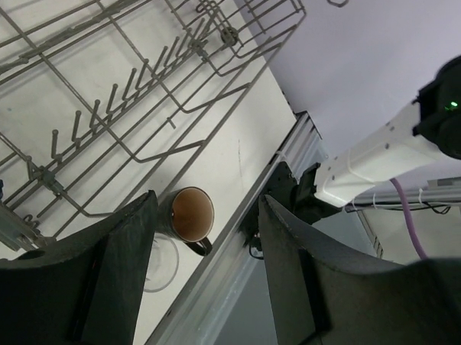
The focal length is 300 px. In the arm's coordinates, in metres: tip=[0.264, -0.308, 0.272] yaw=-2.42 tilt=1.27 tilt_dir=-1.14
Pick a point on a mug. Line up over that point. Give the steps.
Mug: at (186, 211)
Spot straight below the gripper: (53, 222)
Offset right in the picture ≈ 0.159 m
Offset up in the picture ≈ 0.024 m
Picture right, in the arm's axes = (cos(yaw), sin(yaw)) = (cos(-2.42), sin(-2.42)) = (-0.751, -0.661)
Picture up, in the arm's axes = (-sin(yaw), cos(yaw)) = (0.661, -0.751)
Move = offset right × picture right + offset up × picture up = 0.159 × (-0.751, -0.661) + 0.024 × (0.661, -0.751) = (-0.104, -0.123) m
Target = tip + move = (0.264, -0.308) + (-0.104, -0.123) = (0.160, -0.431) m
Distance to move = √((-0.104)² + (-0.123)²) = 0.161 m
Lined up already (within 0.02 m)? 0.161 ≥ 0.02, so no
